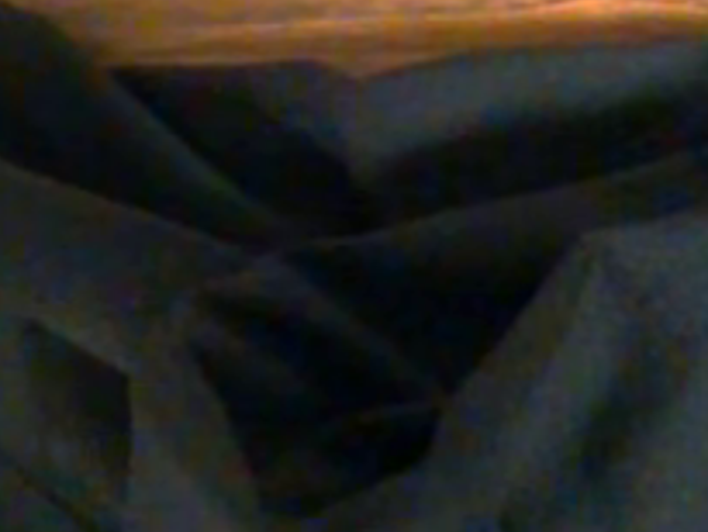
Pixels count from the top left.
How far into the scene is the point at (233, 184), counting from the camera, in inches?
8.6in.
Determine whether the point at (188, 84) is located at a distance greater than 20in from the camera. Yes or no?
No.
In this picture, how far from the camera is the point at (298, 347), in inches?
7.6in.
